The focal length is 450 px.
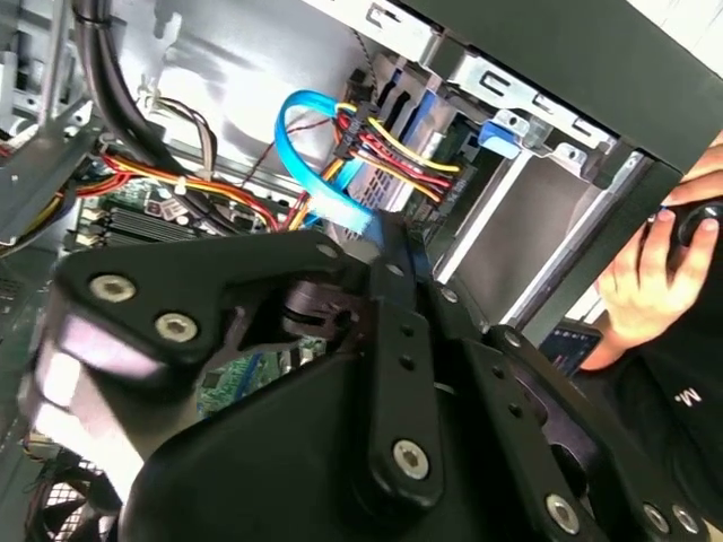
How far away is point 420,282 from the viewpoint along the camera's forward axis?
129 millimetres

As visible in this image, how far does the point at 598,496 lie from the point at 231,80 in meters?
0.30

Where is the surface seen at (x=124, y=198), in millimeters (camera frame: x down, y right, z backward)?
(-49, -164, -309)

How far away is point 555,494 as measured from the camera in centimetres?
6.8

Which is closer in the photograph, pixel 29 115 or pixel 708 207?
pixel 29 115

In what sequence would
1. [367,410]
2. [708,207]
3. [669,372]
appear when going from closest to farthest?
1. [367,410]
2. [708,207]
3. [669,372]

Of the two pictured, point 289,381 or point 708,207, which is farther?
point 708,207

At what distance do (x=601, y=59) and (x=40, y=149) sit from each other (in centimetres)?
23.1

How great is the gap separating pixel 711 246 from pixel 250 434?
46.8 cm

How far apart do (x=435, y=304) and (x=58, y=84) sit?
18.1cm

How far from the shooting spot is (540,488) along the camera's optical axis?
6.8cm

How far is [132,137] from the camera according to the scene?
20.1 centimetres

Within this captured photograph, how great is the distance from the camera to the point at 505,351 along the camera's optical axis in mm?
115

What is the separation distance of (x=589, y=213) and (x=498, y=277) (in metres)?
0.08

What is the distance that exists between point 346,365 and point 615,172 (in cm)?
16.6

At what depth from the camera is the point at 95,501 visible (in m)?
0.33

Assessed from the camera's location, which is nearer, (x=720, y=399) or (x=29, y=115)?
(x=29, y=115)

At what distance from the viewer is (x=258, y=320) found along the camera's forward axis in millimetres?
104

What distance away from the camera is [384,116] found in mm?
254

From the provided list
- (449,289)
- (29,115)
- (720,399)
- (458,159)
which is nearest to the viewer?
(449,289)

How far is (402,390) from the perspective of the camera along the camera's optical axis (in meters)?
0.08

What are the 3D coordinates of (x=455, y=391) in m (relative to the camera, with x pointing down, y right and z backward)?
(0.026, 0.020, -0.094)

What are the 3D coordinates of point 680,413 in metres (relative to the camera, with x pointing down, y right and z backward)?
(0.183, 0.402, -0.555)
